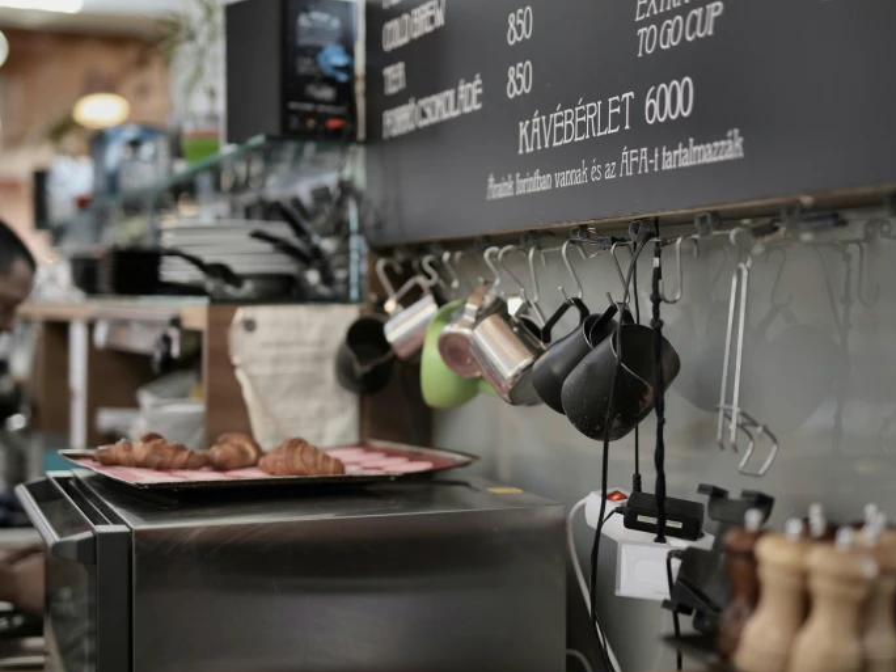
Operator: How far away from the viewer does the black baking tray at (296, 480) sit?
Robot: 1.85 metres
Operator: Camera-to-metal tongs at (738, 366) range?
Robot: 1.58 metres
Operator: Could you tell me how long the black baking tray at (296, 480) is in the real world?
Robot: 0.46 metres
